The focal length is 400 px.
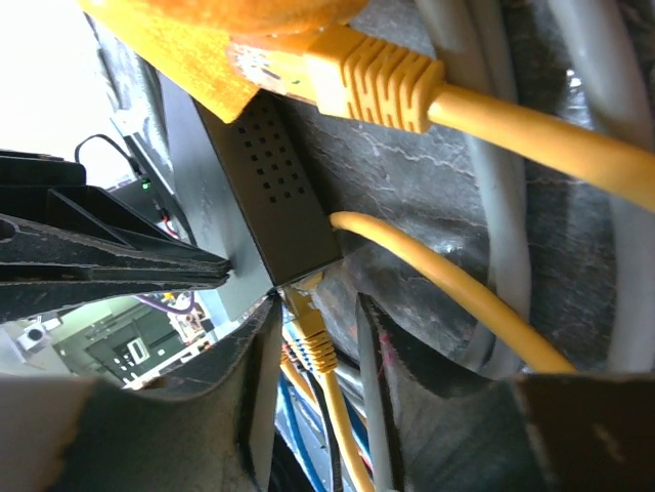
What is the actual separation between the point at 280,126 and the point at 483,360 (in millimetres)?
97

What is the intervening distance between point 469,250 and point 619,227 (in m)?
0.04

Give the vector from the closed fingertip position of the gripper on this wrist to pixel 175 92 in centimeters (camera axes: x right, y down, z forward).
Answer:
(-5.6, -8.0, 0.4)

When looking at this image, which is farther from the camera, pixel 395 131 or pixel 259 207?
pixel 259 207

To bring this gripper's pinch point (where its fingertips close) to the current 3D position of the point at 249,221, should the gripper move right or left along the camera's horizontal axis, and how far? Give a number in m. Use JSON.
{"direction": "left", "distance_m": 0.022}

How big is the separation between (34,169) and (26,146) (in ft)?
2.14

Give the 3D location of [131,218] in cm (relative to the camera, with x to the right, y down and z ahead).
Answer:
(-9.1, -1.3, 18.7)

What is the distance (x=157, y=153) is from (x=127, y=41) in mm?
364

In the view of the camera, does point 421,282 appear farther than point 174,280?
No

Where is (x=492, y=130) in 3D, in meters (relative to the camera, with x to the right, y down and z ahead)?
(0.024, -0.017, 0.058)

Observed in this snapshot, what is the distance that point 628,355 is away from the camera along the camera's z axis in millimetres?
70

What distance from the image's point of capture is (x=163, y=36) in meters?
0.09

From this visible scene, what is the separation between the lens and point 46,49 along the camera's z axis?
0.58 meters

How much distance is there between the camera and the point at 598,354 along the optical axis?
0.268 feet

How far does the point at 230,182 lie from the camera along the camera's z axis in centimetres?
12.8

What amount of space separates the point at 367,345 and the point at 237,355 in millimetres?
35

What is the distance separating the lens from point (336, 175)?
136 mm

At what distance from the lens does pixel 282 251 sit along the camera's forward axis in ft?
0.41

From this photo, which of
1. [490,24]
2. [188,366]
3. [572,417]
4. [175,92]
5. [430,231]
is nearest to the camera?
[572,417]

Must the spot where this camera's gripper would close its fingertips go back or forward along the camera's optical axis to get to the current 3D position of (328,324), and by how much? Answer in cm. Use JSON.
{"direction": "forward", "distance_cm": 7.1}

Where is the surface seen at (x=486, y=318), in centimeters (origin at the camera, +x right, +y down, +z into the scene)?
(3.3, 1.5, 8.2)

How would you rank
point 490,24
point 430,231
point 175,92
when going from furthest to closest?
1. point 175,92
2. point 430,231
3. point 490,24

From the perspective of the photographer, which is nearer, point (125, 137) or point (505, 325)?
point (505, 325)

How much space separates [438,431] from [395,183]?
7.3 cm

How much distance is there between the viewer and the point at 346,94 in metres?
0.07

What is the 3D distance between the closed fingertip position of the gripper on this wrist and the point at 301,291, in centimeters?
0.9

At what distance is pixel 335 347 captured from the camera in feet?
0.75
